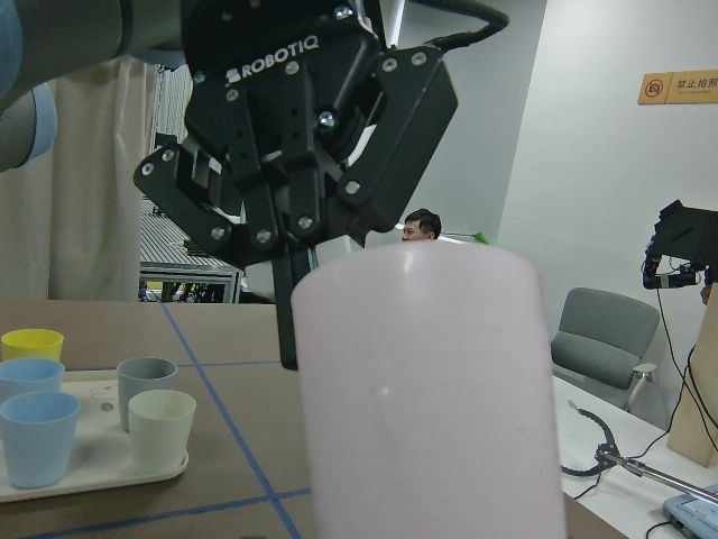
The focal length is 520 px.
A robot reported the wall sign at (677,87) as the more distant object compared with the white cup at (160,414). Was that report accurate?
Yes.
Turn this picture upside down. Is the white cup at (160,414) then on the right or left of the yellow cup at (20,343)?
Left.
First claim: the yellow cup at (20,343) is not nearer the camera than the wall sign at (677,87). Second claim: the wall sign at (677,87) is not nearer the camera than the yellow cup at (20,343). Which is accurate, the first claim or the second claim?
The second claim.
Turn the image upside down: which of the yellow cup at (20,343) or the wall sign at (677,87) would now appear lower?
The wall sign.
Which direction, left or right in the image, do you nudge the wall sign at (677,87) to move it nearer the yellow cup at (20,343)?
Left.
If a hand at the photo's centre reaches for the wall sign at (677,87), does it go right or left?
Right.
